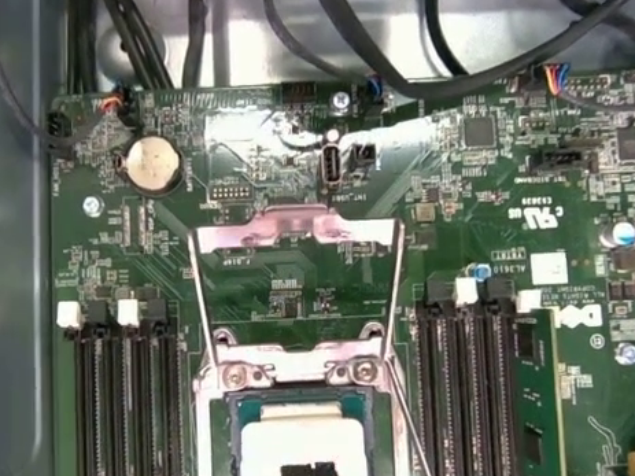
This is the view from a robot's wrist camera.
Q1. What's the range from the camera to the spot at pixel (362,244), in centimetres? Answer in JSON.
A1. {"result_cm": 20.3}

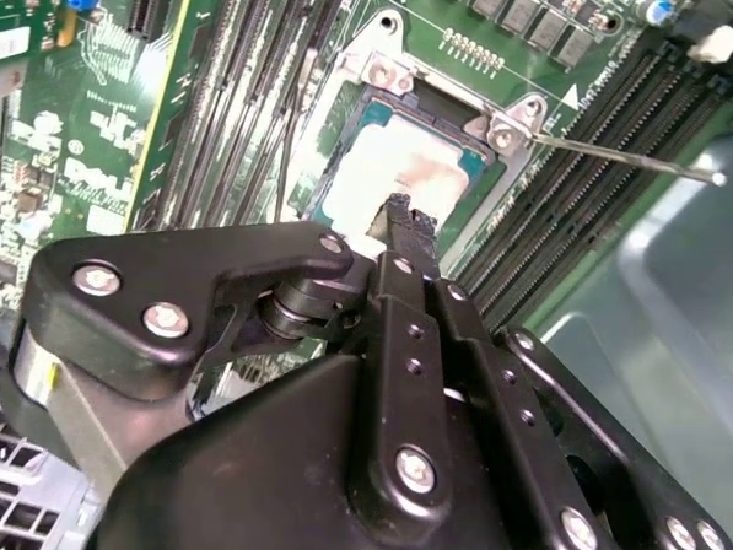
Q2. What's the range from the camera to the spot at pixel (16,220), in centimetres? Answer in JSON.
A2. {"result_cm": 19.3}

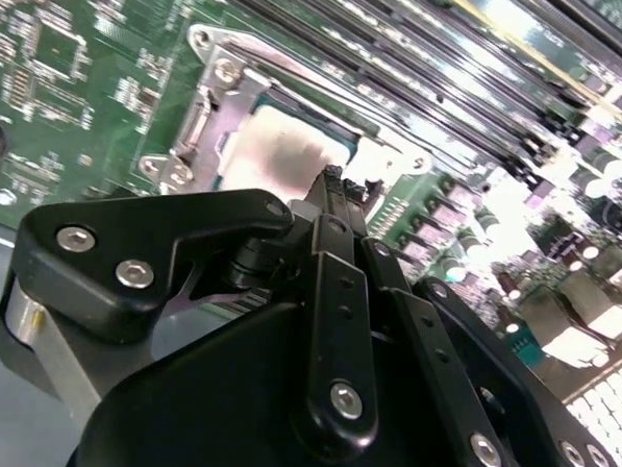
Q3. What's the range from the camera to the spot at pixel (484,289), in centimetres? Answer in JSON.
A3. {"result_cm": 20.3}

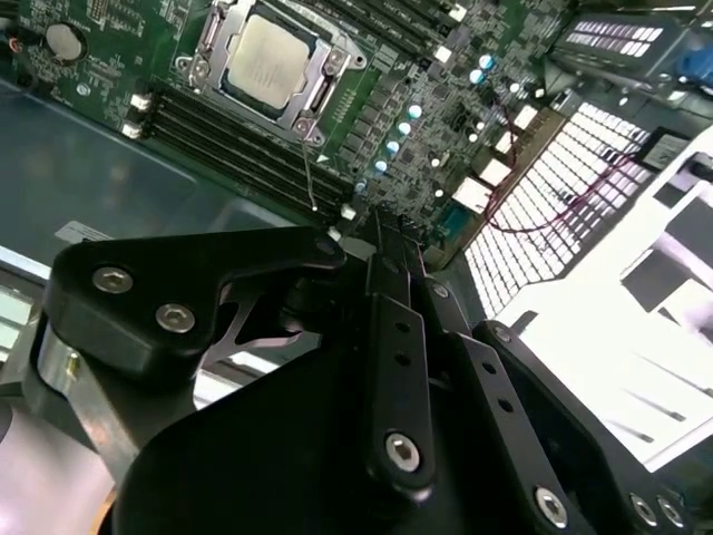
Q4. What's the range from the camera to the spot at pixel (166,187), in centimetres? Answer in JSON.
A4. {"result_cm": 28.1}

